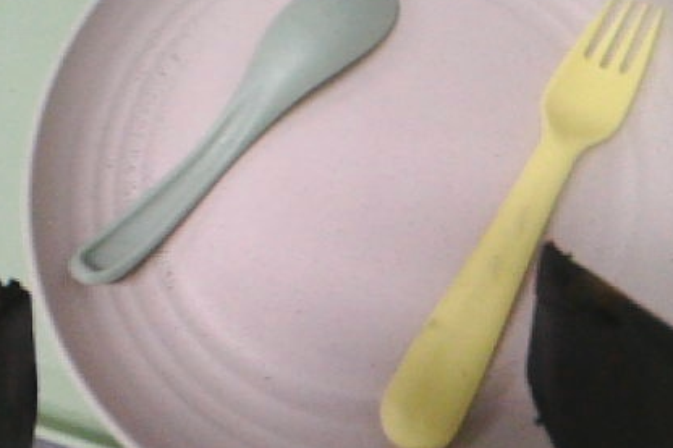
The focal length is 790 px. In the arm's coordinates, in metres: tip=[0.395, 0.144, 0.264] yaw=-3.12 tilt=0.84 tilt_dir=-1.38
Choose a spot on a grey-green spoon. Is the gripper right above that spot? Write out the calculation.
Grey-green spoon: pixel (342, 16)
Where the gripper would land: (364, 422)
Gap right in the image ≈ 0.003 m
Gap up in the image ≈ 0.133 m
Image right, in the arm's axes = (cos(yaw), sin(yaw)) = (cos(-3.12), sin(-3.12)) = (-1.000, -0.022)
Image up, in the arm's axes = (-sin(yaw), cos(yaw)) = (0.022, -1.000)
Move = gap right · image right + gap up · image up = 0.003 · (-1.000, -0.022) + 0.133 · (0.022, -1.000) = (0.000, -0.133) m
Target = tip + move = (0.395, 0.144) + (0.000, -0.133) = (0.395, 0.011) m
Length of the move = √(0.000² + (-0.133)²) = 0.133 m
Lined up (within 0.02 m)? 0.133 ≥ 0.02, so no
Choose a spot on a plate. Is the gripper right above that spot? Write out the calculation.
Plate: pixel (238, 361)
Where the gripper would land: (364, 422)
Gap right in the image ≈ -0.038 m
Gap up in the image ≈ 0.019 m
Image right, in the arm's axes = (cos(yaw), sin(yaw)) = (cos(-3.12), sin(-3.12)) = (-1.000, -0.022)
Image up, in the arm's axes = (-sin(yaw), cos(yaw)) = (0.022, -1.000)
Move = gap right · image right + gap up · image up = -0.038 · (-1.000, -0.022) + 0.019 · (0.022, -1.000) = (0.038, -0.018) m
Target = tip + move = (0.395, 0.144) + (0.038, -0.018) = (0.433, 0.126) m
Length of the move = √(0.038² + (-0.018)²) = 0.042 m
Lined up (within 0.02 m)? 0.042 ≥ 0.02, so no
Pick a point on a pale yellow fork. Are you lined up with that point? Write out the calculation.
Pale yellow fork: pixel (591, 91)
Where the gripper would land: (364, 422)
Gap right in the image ≈ 0.082 m
Gap up in the image ≈ 0.099 m
Image right, in the arm's axes = (cos(yaw), sin(yaw)) = (cos(-3.12), sin(-3.12)) = (-1.000, -0.022)
Image up, in the arm's axes = (-sin(yaw), cos(yaw)) = (0.022, -1.000)
Move = gap right · image right + gap up · image up = 0.082 · (-1.000, -0.022) + 0.099 · (0.022, -1.000) = (-0.080, -0.101) m
Target = tip + move = (0.395, 0.144) + (-0.080, -0.101) = (0.315, 0.043) m
Length of the move = √((-0.080)² + (-0.101)²) = 0.129 m
Lined up (within 0.02 m)? 0.129 ≥ 0.02, so no
